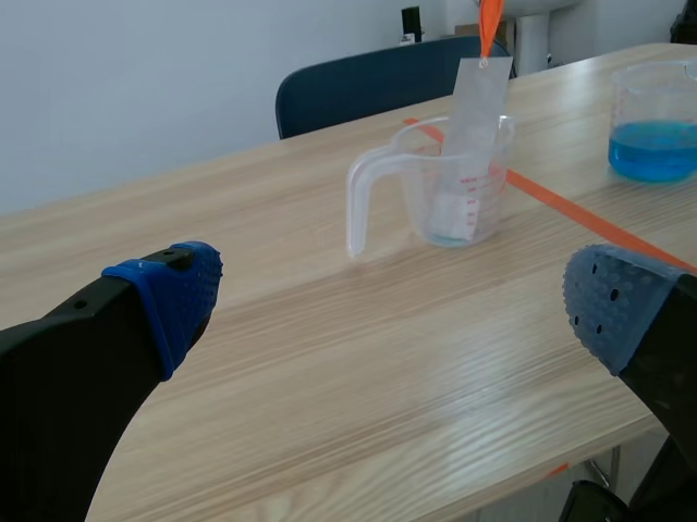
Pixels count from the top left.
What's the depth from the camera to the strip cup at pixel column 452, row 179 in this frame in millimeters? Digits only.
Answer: 305
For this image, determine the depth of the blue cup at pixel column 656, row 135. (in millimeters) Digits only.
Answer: 368
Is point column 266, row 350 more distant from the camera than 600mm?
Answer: No.
